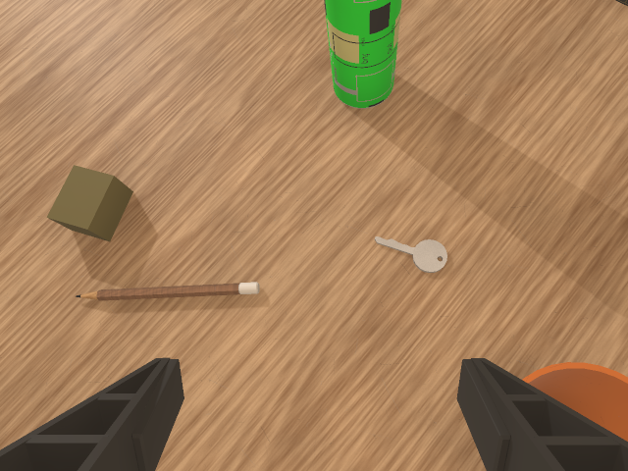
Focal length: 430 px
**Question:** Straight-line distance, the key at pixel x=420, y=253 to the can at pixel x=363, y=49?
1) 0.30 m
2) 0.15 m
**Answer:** 2

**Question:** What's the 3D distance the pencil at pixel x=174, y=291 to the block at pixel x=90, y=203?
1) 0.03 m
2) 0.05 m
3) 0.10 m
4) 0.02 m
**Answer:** 3

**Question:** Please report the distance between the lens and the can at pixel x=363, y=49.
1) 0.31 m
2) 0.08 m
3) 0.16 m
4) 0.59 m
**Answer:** 1

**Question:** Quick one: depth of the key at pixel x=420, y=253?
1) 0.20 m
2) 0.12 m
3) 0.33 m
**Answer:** 3

